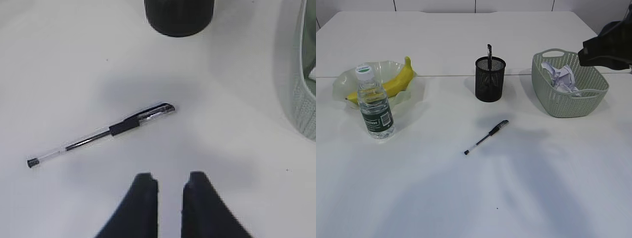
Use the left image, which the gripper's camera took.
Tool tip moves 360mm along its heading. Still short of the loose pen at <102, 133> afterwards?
No
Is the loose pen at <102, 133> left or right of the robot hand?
left
